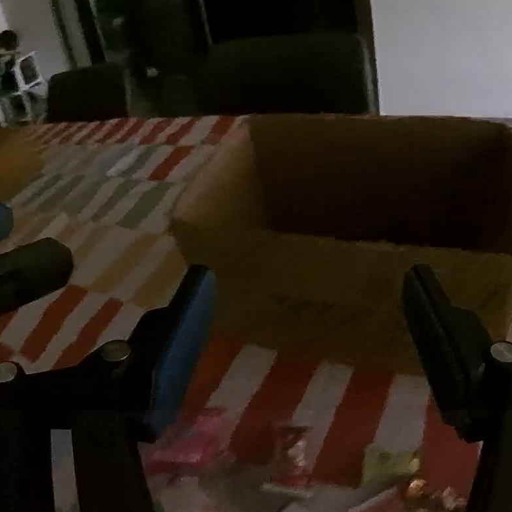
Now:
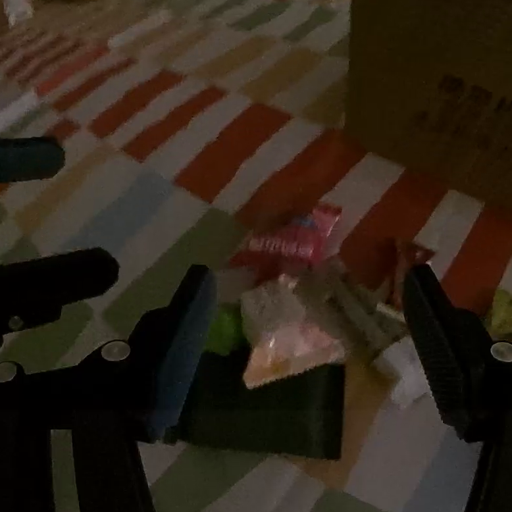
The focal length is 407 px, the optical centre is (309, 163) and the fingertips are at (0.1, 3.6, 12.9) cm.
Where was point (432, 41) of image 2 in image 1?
[249, 272]
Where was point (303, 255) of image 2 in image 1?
[192, 461]
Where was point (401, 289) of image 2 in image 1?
[279, 469]
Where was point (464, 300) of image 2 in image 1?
[338, 467]
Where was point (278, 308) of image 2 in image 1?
[184, 502]
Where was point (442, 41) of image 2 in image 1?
[257, 271]
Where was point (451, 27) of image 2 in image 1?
[259, 262]
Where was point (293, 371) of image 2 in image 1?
out of view
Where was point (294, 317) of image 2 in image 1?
[199, 505]
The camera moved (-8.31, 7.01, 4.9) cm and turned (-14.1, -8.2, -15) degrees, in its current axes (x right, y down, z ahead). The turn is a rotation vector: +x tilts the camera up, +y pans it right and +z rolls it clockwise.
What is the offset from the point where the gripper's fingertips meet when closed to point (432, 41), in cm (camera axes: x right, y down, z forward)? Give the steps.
Same point in image 1: (249, 272)
Lens distortion: too large to triangulate
Depth by eye ≈ 22.2 cm
Right of the camera ≈ 7.2 cm
Down from the camera ≈ -7.1 cm
From the fingertips = (right, down, depth) − fingertips = (7.2, -7.1, 22.2) − (0.1, 3.6, 12.9) = (7.1, -10.7, 9.3) cm
Would the fingertips close on that exact spot? no
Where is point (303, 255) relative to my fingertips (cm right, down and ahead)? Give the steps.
Same point in image 1: (192, 461)
Lens distortion: too large to triangulate
Depth by eye ≈ 21.4 cm
Right of the camera = (x − centre x) × depth ÷ focal length = (303 − 309) × 21.4 ÷ 407 = -0.3 cm
Down from the camera = (y − centre y) × depth ÷ focal length = (255 − 163) × 21.4 ÷ 407 = 4.8 cm
From the fingertips = (right, down, depth) − fingertips = (-0.3, 4.8, 21.4) − (0.1, 3.6, 12.9) = (-0.4, 1.2, 8.5) cm
Would the fingertips close on that exact spot? no
